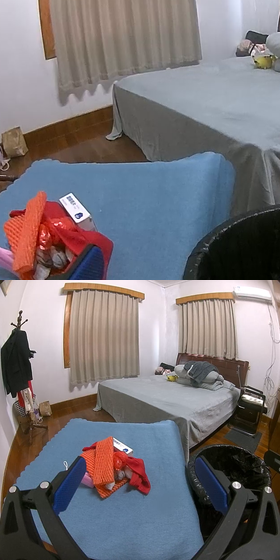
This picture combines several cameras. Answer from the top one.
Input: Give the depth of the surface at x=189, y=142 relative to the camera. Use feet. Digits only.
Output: 4.1
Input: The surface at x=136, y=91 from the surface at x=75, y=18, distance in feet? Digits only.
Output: 3.7
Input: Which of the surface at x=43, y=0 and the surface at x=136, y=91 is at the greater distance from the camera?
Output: surface at x=43, y=0
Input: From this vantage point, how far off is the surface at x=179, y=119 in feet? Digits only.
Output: 4.3
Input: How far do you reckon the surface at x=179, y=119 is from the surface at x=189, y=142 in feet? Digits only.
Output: 0.4
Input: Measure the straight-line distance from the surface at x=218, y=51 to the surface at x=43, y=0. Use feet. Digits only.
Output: 6.9
